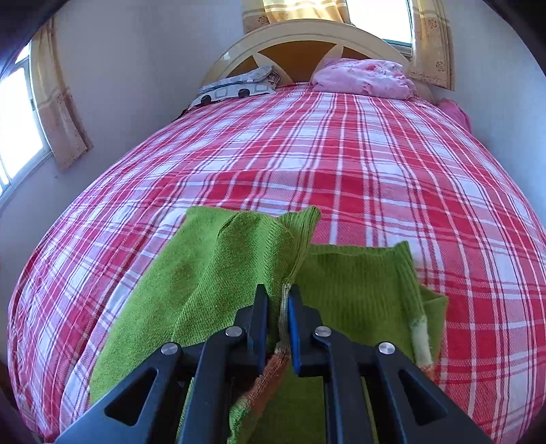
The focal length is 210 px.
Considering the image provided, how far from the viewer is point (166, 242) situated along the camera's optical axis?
10.33 inches

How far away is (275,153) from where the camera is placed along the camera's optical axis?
15.30 inches

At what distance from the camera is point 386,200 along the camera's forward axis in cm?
24.8

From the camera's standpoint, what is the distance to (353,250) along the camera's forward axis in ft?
0.640

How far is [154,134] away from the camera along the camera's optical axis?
2.876 feet

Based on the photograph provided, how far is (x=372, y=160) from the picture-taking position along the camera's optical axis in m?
0.326

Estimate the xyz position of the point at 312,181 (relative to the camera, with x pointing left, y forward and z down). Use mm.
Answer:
(-56, 298, -78)

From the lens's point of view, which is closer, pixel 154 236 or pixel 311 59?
pixel 154 236

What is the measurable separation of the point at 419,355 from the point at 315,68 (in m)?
1.567

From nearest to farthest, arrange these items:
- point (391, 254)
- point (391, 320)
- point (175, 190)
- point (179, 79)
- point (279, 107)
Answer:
point (391, 320) < point (391, 254) < point (175, 190) < point (279, 107) < point (179, 79)

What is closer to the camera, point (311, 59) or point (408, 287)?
point (408, 287)

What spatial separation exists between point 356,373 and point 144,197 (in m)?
0.450

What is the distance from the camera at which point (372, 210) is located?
0.241m

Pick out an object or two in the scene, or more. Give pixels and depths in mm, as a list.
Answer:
- red plaid bed (341, 178): 295 mm

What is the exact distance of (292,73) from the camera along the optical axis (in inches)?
45.10

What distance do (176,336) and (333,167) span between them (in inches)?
12.36

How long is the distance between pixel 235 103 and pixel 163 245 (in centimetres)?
97.9

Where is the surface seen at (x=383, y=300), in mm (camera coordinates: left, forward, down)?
(-89, 148, 53)
